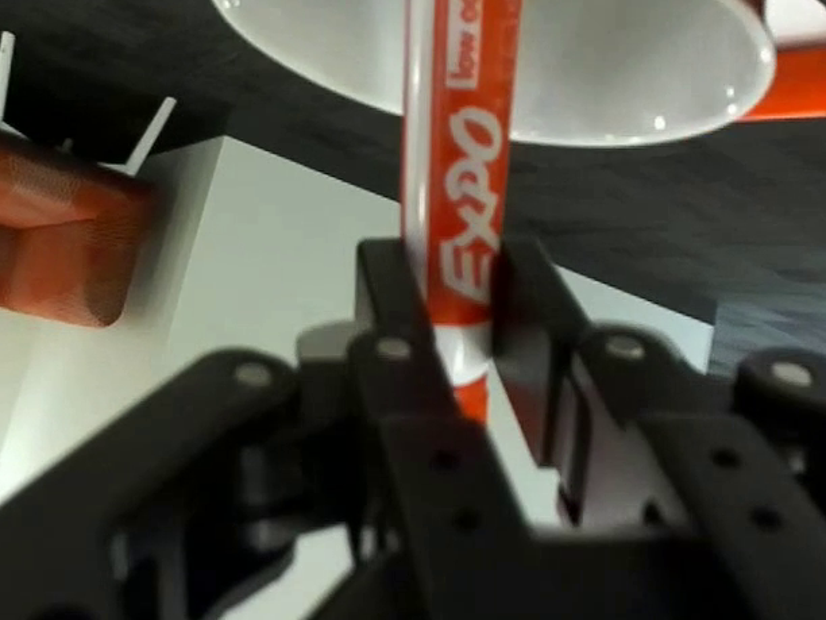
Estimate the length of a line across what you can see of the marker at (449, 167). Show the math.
Real size ≈ 1.7 cm
Endpoints: (403, 165), (507, 170)
Size in pixels = √((507 - 403)² + (170 - 165)²) = 104 px
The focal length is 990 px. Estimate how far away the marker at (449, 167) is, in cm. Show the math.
Distance from the camera = focal length · real size / size in pixels = 990 · 1.7 / 104 = 16.2 cm
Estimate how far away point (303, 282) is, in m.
4.644
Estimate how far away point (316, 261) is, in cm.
468.5
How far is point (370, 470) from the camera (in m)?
0.107
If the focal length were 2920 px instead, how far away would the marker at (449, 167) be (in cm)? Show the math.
Distance from the camera = focal length · real size / size in pixels = 2920 · 1.7 / 104 = 47.7 cm
